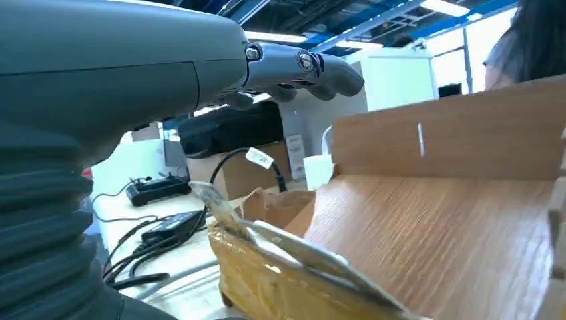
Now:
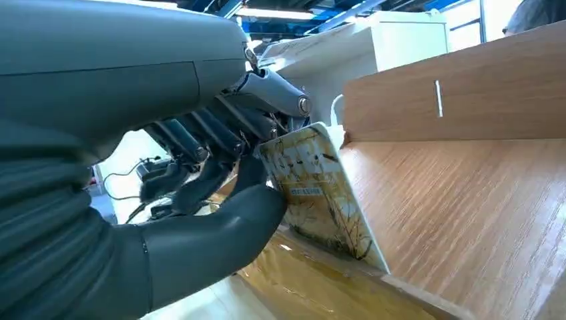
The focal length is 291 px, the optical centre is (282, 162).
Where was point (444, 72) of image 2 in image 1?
[425, 116]
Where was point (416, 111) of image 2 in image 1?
[402, 148]
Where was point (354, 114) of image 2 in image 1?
[342, 149]
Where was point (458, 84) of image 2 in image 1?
[438, 127]
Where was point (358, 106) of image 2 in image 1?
[348, 141]
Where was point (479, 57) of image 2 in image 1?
[456, 106]
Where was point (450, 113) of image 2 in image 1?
[431, 152]
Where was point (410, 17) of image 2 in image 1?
[397, 52]
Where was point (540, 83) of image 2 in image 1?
[507, 131]
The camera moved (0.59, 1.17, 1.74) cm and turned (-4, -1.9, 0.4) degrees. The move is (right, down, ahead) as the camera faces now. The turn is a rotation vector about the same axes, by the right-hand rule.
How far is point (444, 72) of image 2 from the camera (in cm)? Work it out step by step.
Same point in image 1: (425, 116)
Lens distortion: small
With the camera's turn undone = (425, 116) rotated by (4, 1.9, -0.4) degrees = (439, 93)
Parallax in y = 93 - 72 = 21 px
Pixels from centre = 93 - 162 = -69 px
Depth = (focal length * move down - pixels from centre * move ahead) / parallax = (291 * 1.17 - (-69) * 1.74) / 21 = (340.47 - (-120.06)) / 21 = 460.53 / 21 = 21.9 cm
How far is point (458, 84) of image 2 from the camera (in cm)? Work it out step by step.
Same point in image 1: (438, 127)
Lens distortion: small
With the camera's turn undone = (438, 127) rotated by (4, 1.9, -0.4) degrees = (452, 104)
Parallax in y = 104 - 84 = 20 px
Pixels from centre = 104 - 162 = -58 px
Depth = (focal length * move down - pixels from centre * move ahead) / parallax = (291 * 1.17 - (-58) * 1.74) / 20 = (340.47 - (-100.92)) / 20 = 441.39 / 20 = 22.1 cm
